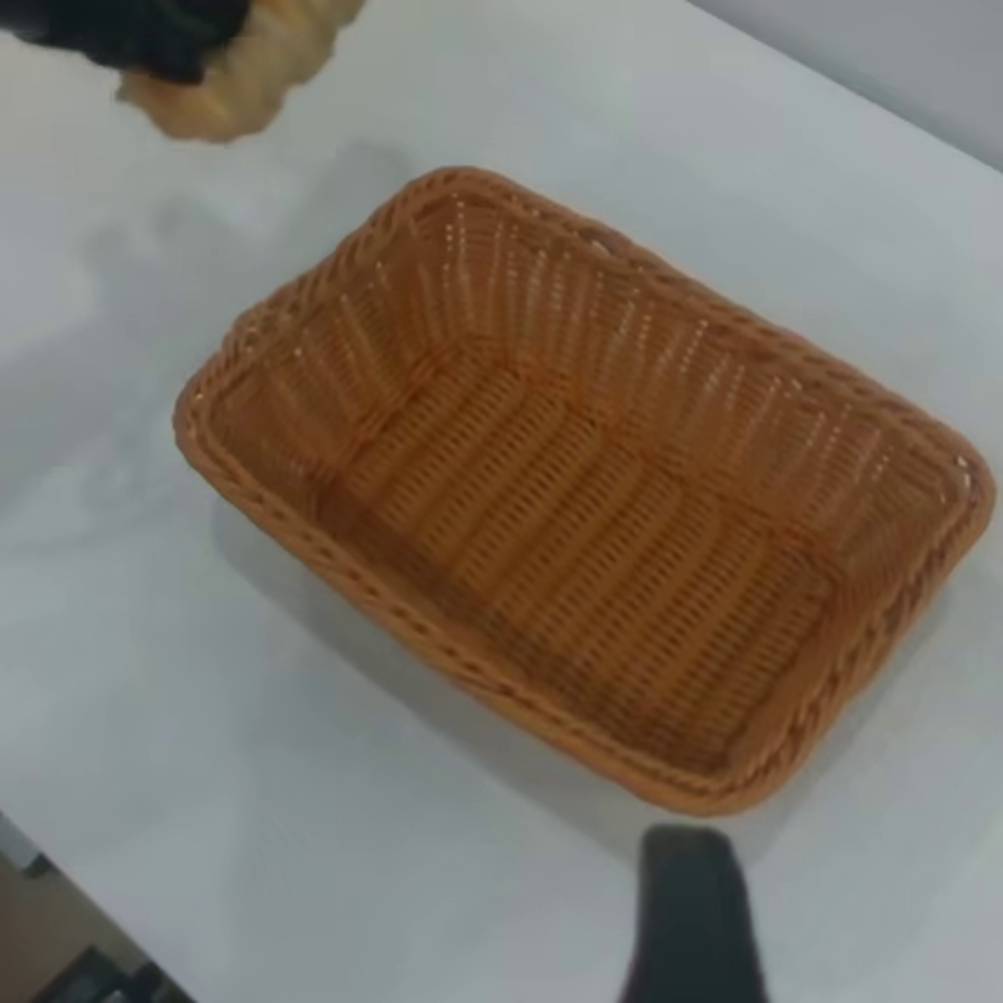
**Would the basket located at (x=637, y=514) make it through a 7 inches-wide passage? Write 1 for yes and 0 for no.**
0

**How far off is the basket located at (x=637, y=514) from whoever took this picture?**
Roughly 0.639 meters

